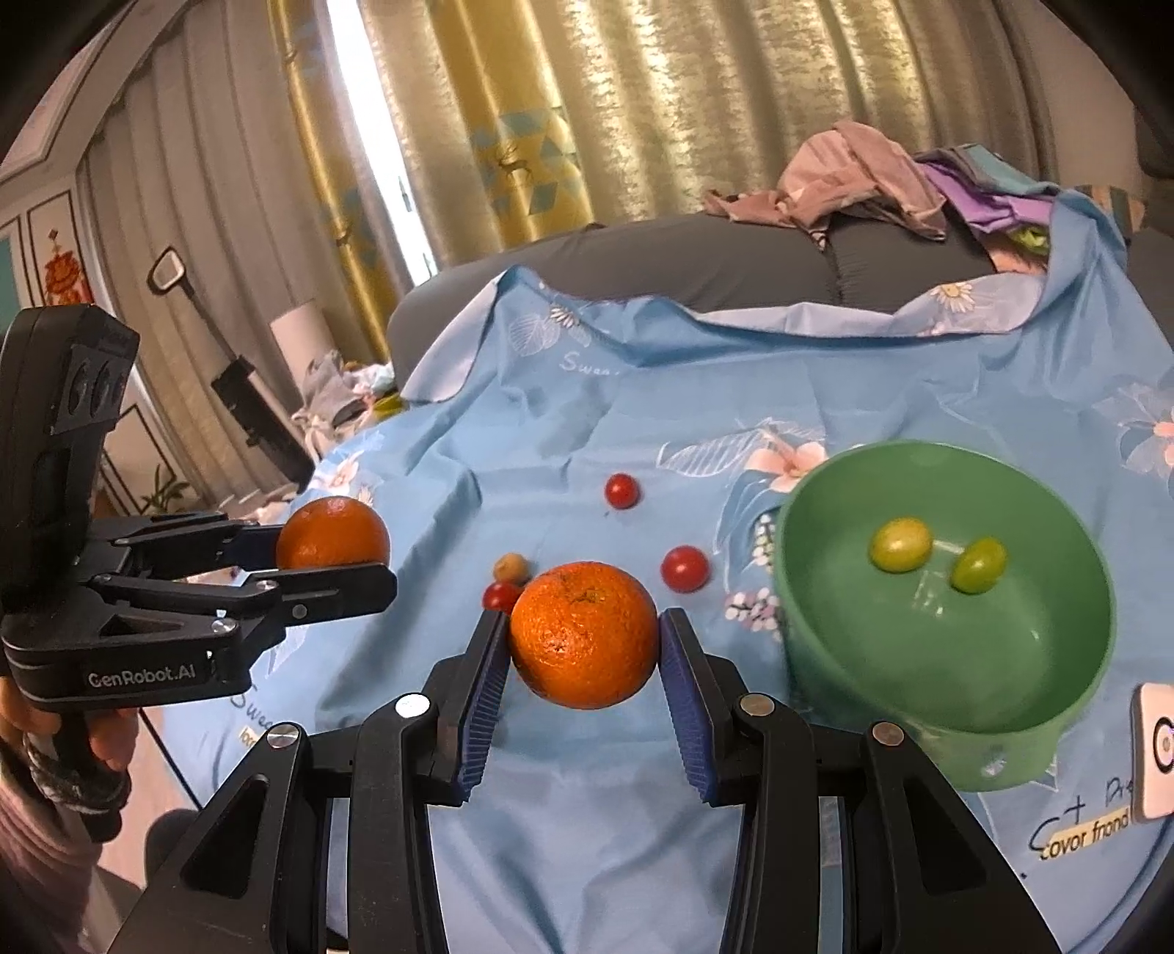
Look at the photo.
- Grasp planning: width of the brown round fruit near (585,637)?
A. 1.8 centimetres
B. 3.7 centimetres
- B
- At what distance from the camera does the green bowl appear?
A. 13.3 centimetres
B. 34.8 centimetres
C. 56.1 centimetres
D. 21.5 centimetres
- D
